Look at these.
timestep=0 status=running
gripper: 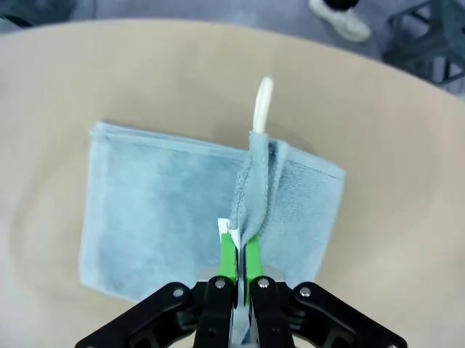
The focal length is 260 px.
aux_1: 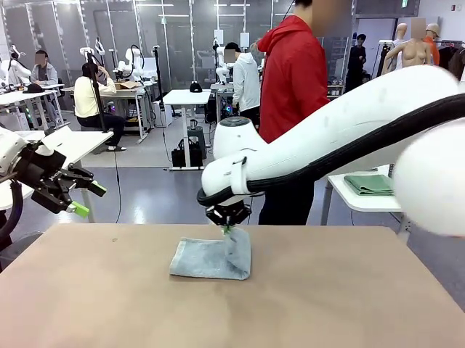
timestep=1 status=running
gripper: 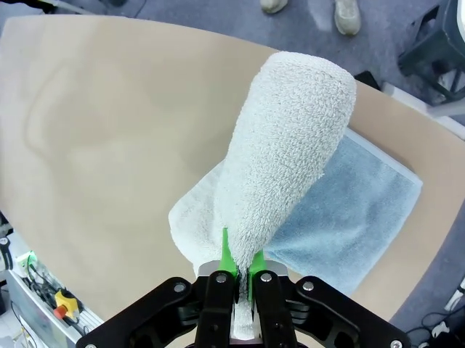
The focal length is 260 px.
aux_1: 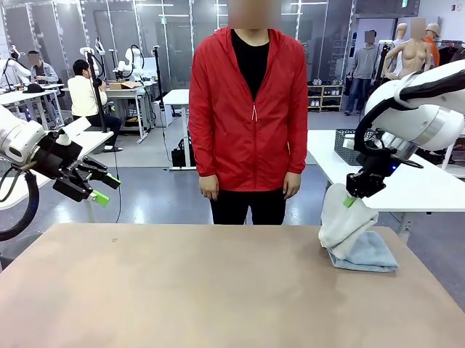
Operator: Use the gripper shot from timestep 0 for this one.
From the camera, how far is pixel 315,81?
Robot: 212 millimetres
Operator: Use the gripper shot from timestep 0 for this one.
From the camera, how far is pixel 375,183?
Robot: 225 millimetres
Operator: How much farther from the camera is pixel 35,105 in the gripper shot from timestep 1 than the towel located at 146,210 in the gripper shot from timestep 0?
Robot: 216 millimetres
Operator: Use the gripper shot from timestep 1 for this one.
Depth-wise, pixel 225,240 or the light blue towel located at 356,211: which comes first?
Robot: pixel 225,240
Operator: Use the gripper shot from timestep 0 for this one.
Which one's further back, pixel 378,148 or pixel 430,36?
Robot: pixel 430,36
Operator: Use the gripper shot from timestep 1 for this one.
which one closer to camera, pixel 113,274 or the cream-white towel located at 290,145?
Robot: the cream-white towel located at 290,145
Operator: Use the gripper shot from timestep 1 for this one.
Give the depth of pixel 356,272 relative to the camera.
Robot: 275 millimetres
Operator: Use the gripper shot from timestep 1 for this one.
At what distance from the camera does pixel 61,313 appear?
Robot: 642 millimetres
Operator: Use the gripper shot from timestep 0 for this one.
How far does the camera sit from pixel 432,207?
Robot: 226 millimetres
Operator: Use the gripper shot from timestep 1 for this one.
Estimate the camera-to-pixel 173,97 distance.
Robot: 341 millimetres
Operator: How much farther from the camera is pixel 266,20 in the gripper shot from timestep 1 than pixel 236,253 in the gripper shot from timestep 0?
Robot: 972 millimetres
